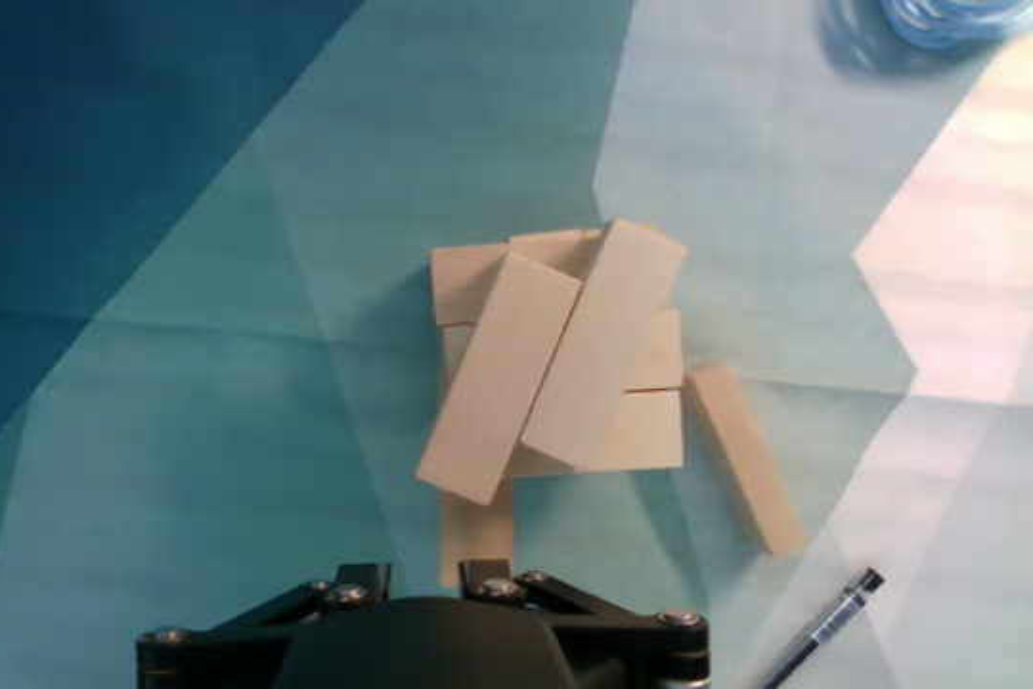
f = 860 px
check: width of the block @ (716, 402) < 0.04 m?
Yes
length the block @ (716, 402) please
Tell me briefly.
Somewhere around 0.077 m.
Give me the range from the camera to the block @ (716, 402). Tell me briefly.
Estimated at 0.329 m.
